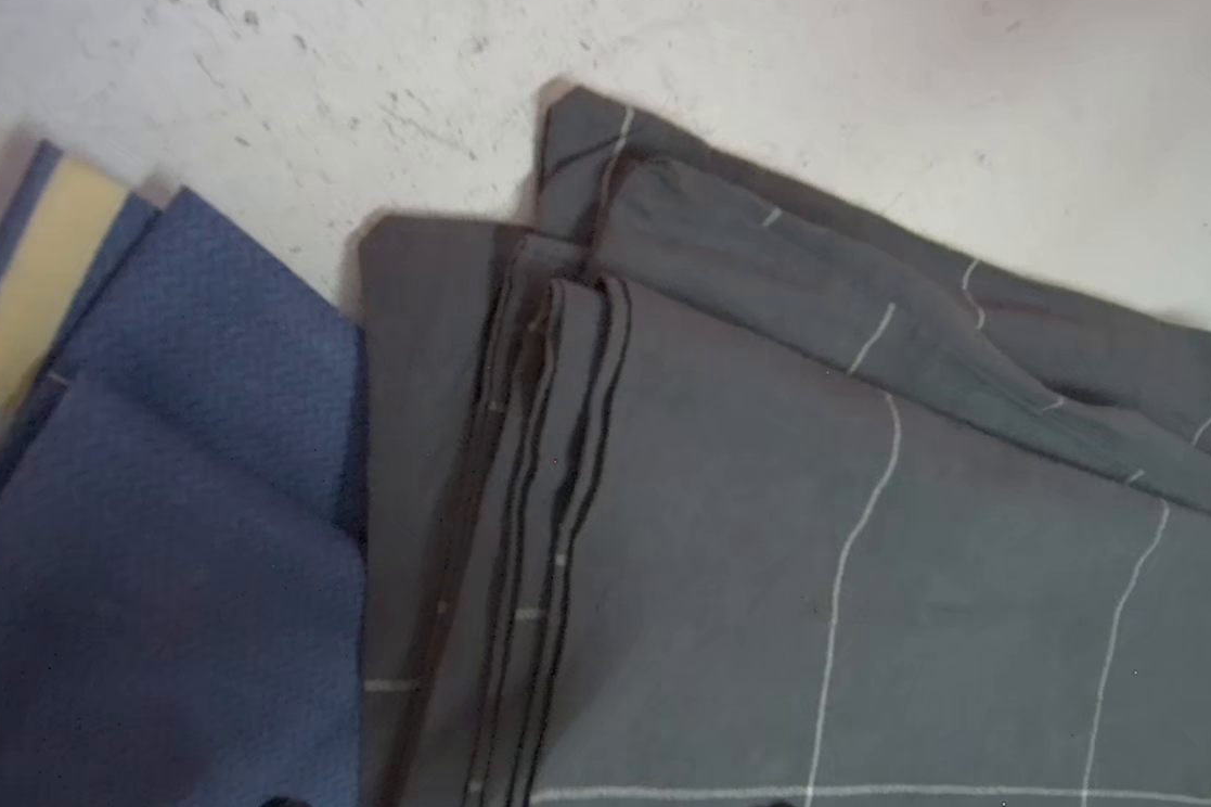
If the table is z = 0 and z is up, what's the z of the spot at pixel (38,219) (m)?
0.000
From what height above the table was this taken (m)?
0.122
